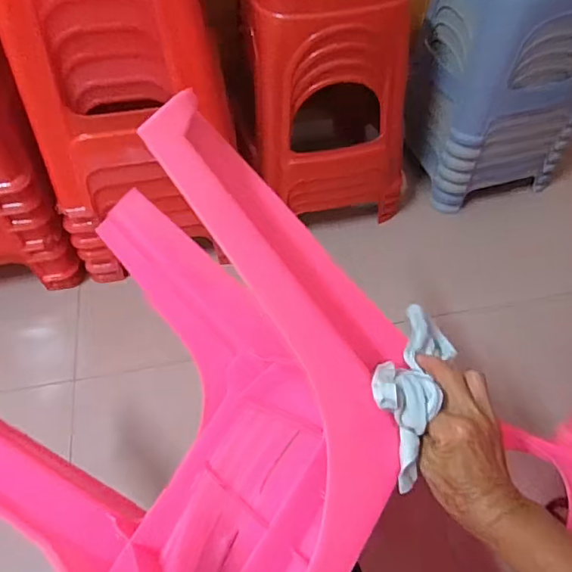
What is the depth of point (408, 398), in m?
0.41
